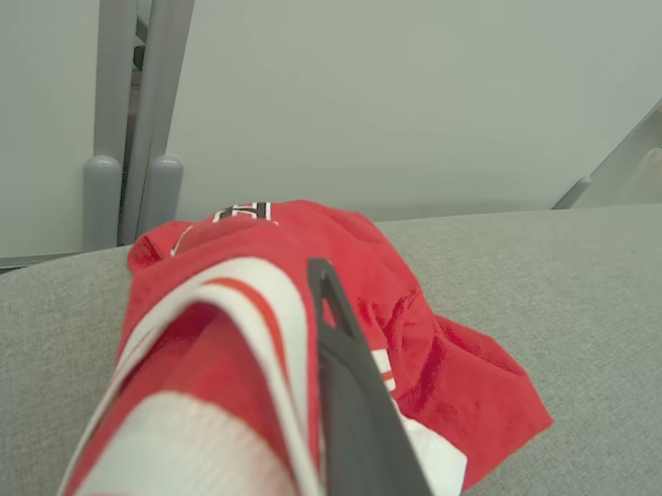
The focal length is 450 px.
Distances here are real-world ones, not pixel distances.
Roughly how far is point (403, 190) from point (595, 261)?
35.9cm

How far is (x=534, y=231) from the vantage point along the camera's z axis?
46.8 centimetres

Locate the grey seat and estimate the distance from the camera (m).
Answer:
(615, 344), 0.363 m

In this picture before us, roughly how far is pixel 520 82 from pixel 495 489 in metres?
0.636

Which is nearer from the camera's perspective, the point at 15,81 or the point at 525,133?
the point at 15,81

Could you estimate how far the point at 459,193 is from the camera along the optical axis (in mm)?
866

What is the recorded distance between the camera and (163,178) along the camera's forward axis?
0.515m

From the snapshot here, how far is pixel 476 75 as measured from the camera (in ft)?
2.113

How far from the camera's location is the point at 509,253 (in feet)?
1.355

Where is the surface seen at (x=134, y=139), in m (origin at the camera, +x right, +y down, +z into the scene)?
(-0.218, -0.121, 0.472)

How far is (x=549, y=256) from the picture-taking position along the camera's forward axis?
17.21 inches

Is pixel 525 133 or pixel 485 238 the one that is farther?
pixel 525 133

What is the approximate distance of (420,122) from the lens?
2.180 ft

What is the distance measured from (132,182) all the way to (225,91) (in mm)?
155

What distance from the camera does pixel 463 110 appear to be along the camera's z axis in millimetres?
687

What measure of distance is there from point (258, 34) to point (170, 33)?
0.091 m

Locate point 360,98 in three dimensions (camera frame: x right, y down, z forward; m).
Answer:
(0.038, -0.194, 0.575)

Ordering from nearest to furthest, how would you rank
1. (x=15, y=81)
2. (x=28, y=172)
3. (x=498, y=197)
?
(x=15, y=81)
(x=28, y=172)
(x=498, y=197)
